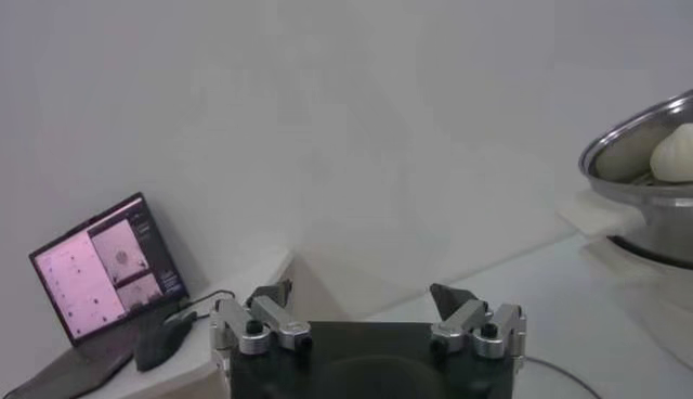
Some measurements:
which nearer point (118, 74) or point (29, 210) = point (118, 74)
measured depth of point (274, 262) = 28.1 in
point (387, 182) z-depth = 27.3 in
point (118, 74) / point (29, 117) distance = 9.7 in
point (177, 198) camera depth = 30.3 in
